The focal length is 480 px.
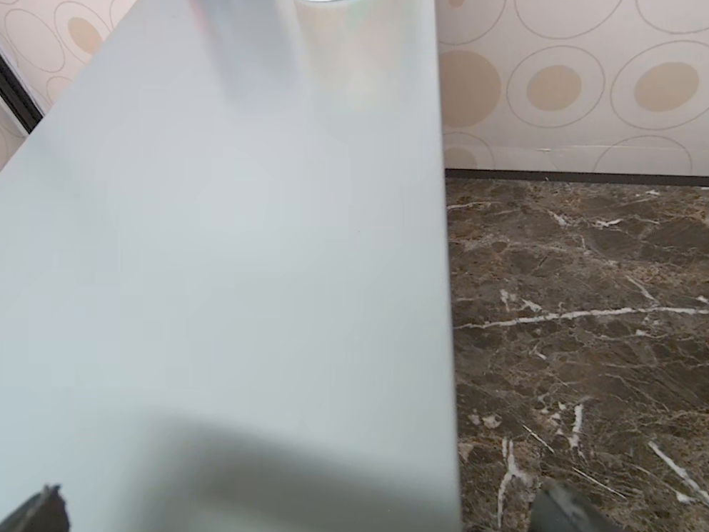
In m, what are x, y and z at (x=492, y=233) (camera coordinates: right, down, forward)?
(0.162, -0.038, 0.597)

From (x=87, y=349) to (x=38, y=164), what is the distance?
12.2cm

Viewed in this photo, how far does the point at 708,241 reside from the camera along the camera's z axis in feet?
1.80

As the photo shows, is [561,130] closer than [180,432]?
No

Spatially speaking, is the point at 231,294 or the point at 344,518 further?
the point at 231,294

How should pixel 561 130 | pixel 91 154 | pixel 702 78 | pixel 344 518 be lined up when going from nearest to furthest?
pixel 344 518 → pixel 91 154 → pixel 702 78 → pixel 561 130

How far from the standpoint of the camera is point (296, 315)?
5.36 inches

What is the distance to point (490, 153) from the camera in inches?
26.69

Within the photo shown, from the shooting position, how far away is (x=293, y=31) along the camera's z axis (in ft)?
0.81

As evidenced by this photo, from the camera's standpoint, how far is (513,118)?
0.63m

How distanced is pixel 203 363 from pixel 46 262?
0.09 m

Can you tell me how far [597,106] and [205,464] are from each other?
62.1 centimetres

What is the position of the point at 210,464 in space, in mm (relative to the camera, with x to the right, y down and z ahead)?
(-35, 44, 114)

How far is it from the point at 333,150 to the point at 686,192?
0.56m

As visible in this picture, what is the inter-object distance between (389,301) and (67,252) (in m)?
0.12

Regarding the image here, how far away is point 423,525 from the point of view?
0.331 feet

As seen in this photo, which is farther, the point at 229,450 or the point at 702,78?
the point at 702,78

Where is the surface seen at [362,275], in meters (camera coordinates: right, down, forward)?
(0.002, 0.002, 0.141)

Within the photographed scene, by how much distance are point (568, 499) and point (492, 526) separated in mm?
367

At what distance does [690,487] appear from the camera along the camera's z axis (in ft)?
1.36

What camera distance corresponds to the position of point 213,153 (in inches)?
7.55

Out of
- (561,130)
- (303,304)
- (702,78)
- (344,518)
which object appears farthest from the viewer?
(561,130)

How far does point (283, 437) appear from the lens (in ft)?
0.38
